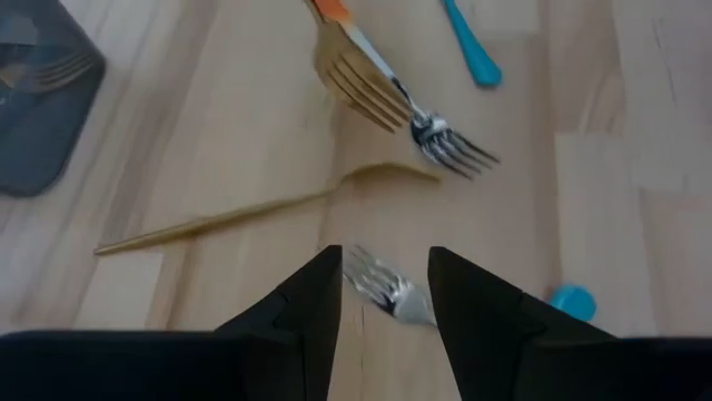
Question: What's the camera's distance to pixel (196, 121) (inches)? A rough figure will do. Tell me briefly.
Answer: Somewhere near 10 inches.

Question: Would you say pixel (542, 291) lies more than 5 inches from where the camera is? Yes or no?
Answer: yes

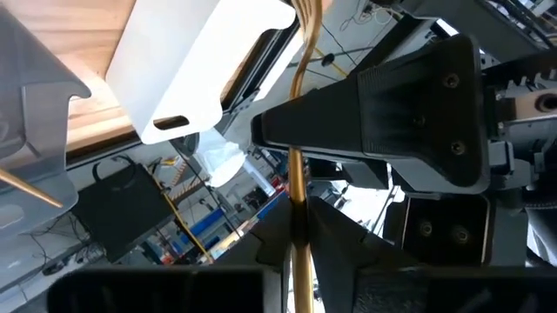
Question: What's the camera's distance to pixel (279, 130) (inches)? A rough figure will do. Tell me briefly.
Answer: Somewhere near 4 inches.

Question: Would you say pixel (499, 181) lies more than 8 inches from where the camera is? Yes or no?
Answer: no

